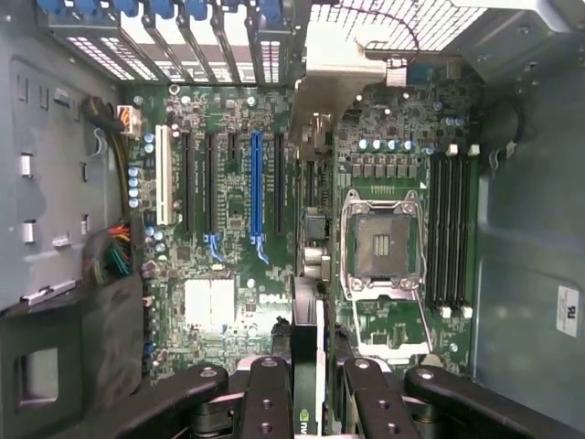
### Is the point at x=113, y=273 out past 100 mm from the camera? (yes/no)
yes

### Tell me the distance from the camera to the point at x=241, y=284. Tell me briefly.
About 334 mm from the camera.

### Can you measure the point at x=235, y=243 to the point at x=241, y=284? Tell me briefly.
approx 39 mm

